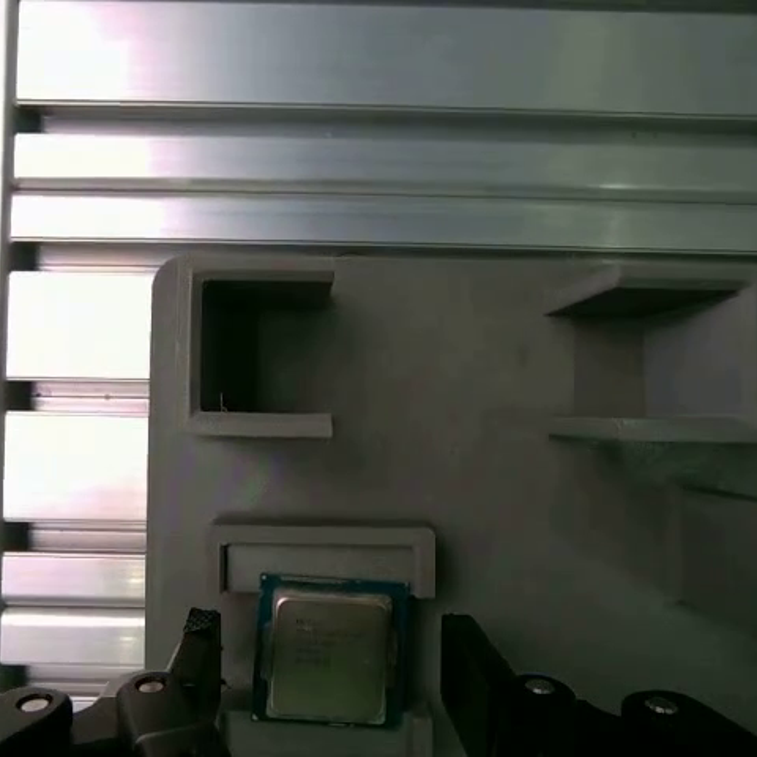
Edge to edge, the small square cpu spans 36 millimeters.
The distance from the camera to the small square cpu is 154 millimeters.
